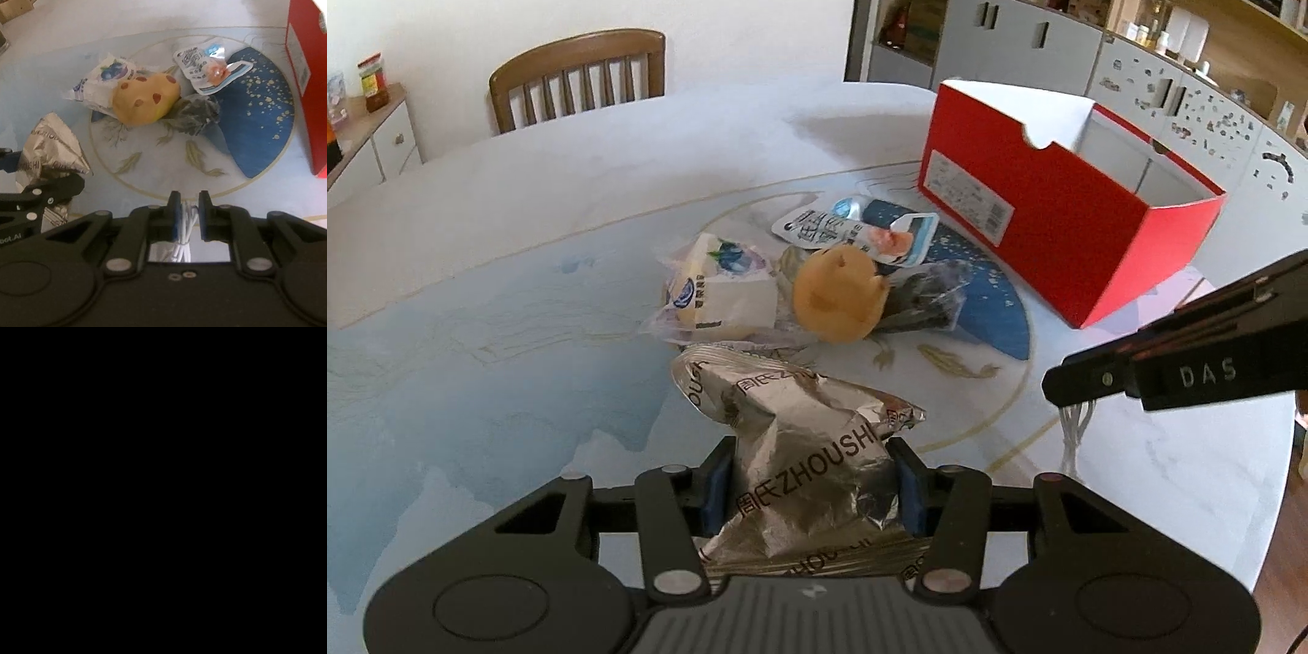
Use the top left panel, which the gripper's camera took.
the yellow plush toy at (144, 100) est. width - 0.047 metres.
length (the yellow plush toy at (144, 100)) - 0.068 metres.
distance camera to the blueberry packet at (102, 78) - 0.237 metres.
